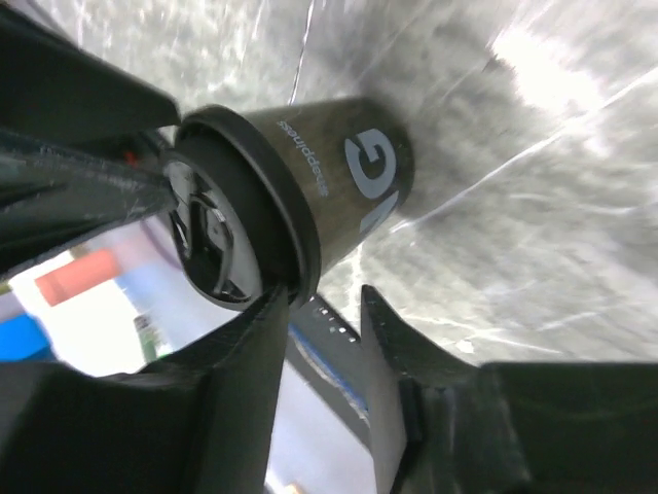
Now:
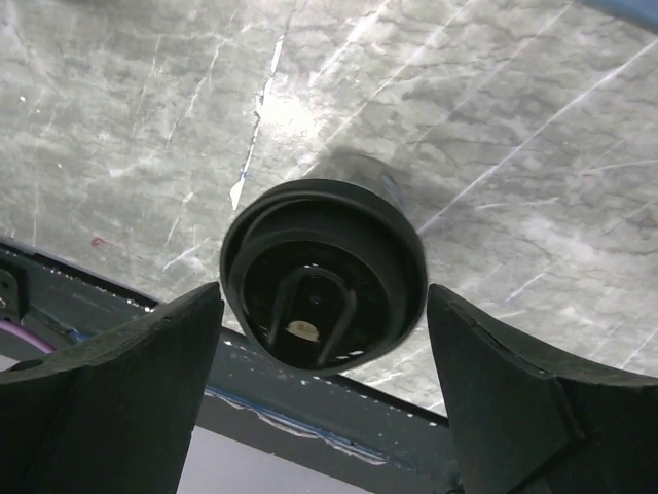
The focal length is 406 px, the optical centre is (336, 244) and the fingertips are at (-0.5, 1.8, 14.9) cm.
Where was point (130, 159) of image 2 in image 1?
[219, 76]
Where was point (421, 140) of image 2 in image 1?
[451, 91]
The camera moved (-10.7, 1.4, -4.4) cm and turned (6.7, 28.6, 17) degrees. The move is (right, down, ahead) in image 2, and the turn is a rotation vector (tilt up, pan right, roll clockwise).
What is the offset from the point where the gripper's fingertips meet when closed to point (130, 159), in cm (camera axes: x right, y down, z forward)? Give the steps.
Same point in image 1: (219, 76)
Lens distortion: small
Without the rotation = (219, 76) rotated by (-6.7, -28.6, -17) degrees = (-110, 169)
Disparity in x = -110 − 130 = -240 px
Pixels from centre = -110 − 336 = -446 px
Depth = (focal length × move right − pixels from centre × move ahead) / disparity = (406 × (-10.7) − (-446) × (-4.4)) / (-240) = (-4344.2 − 1962.4) / (-240) = -6306.6 / (-240) = 26.3 cm
Right of the camera ≈ -13.6 cm
Down from the camera ≈ -5.6 cm
From the fingertips = (right, down, depth) − fingertips = (-13.6, -5.6, 26.3) − (-0.5, 1.8, 14.9) = (-13.1, -7.4, 11.4) cm
Between the fingers? no
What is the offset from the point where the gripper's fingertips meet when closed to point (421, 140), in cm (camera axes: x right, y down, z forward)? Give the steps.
Same point in image 1: (451, 91)
Lens distortion: small
Without the rotation = (451, 91) rotated by (-6.7, -28.6, -17) degrees = (204, 146)
Disparity in x = 204 − 421 = -217 px
Pixels from centre = 204 − 336 = -132 px
Depth = (focal length × move right − pixels from centre × move ahead) / disparity = (406 × (-10.7) − (-132) × (-4.4)) / (-217) = (-4344.2 − 580.8) / (-217) = -4925 / (-217) = 22.7 cm
Right of the camera = (x − centre x) × depth / focal length = (421 − 336) × 22.7 / 406 = 4.8 cm
Down from the camera = (y − centre y) × depth / focal length = (140 − 244) × 22.7 / 406 = -5.8 cm
From the fingertips = (right, down, depth) − fingertips = (4.8, -5.8, 22.7) − (-0.5, 1.8, 14.9) = (5.3, -7.6, 7.8) cm
Between the fingers? no
